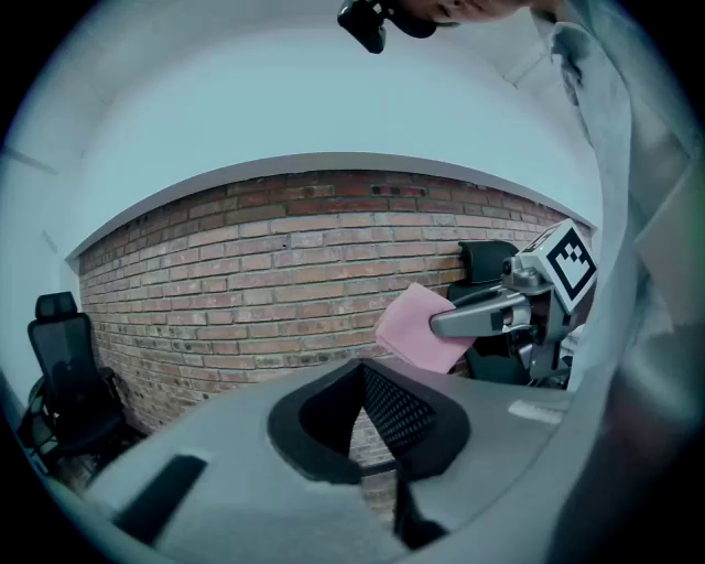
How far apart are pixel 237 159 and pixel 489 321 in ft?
2.197

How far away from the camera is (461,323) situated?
0.154 metres

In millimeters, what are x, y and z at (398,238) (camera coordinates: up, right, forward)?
(153, 154, 586)

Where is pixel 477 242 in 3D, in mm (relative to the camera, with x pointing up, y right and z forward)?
(142, 460, 541)

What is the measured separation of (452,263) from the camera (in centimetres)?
61.9

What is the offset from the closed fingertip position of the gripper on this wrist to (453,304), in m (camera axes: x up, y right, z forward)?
(0.024, 0.111, 0.076)

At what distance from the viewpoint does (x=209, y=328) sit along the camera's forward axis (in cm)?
49.5

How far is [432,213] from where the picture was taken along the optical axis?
601 mm

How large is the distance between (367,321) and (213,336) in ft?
1.928

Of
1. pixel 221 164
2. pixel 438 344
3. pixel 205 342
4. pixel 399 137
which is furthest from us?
pixel 205 342

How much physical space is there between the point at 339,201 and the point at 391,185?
210mm

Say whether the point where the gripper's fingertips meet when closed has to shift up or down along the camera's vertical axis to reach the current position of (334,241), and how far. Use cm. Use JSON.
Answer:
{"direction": "up", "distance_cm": 18.5}

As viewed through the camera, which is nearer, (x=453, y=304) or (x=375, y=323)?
(x=453, y=304)

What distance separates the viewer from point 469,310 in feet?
0.498

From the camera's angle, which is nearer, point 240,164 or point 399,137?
point 240,164

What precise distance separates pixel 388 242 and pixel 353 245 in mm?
128

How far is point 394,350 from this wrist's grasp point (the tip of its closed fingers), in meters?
0.097

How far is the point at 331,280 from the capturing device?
0.557 m

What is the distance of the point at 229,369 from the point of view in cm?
50.5

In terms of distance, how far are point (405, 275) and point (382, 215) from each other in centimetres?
23.7

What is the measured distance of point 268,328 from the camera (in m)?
0.527

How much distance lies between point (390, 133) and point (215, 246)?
717mm

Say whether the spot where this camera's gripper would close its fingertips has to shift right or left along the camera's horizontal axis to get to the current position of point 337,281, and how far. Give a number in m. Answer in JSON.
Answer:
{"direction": "left", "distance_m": 0.070}

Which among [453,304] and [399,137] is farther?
[399,137]

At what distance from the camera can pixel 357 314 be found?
1.867 feet

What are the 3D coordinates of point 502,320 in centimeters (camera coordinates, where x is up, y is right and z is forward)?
(-3.8, 14.1, 12.7)

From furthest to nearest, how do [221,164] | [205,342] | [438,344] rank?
1. [205,342]
2. [221,164]
3. [438,344]
